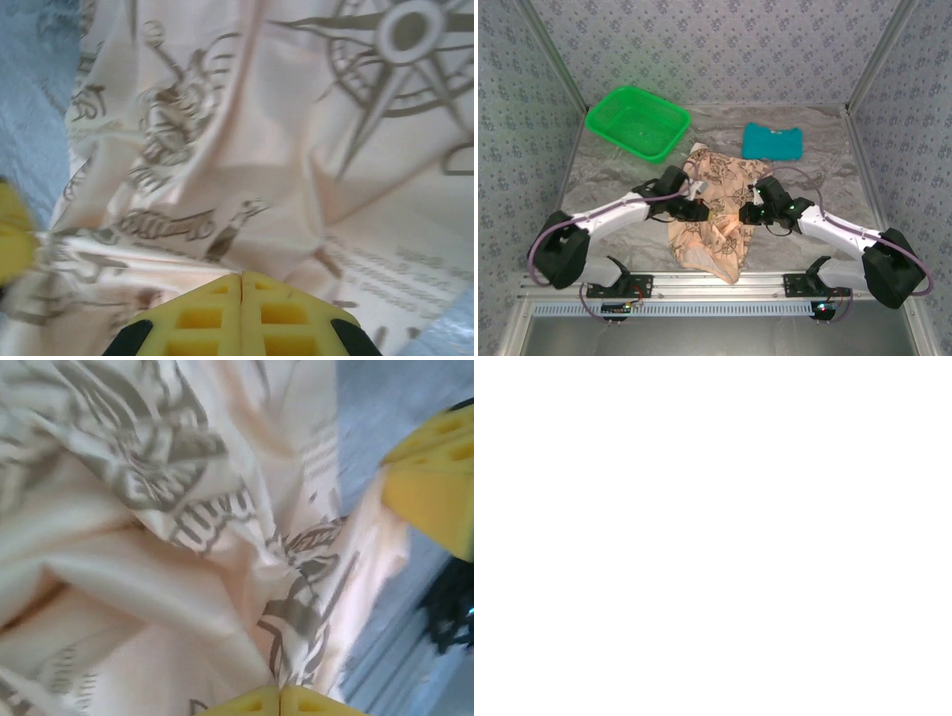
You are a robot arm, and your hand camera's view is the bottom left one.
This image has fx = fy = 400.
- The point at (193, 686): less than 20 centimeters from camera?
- Yes
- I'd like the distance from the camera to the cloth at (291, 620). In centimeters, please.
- 11.1 centimeters
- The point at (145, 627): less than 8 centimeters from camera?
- No
